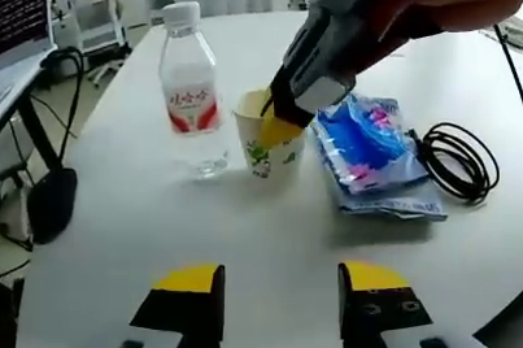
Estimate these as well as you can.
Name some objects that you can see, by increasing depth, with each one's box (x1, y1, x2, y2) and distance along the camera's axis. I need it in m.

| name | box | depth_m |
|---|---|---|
| clear plastic water bottle | [160, 1, 227, 178] | 0.210 |
| paper cup | [234, 90, 305, 179] | 0.254 |
| blue plastic package | [313, 93, 427, 195] | 0.290 |
| coiled black cable | [409, 122, 500, 204] | 0.304 |

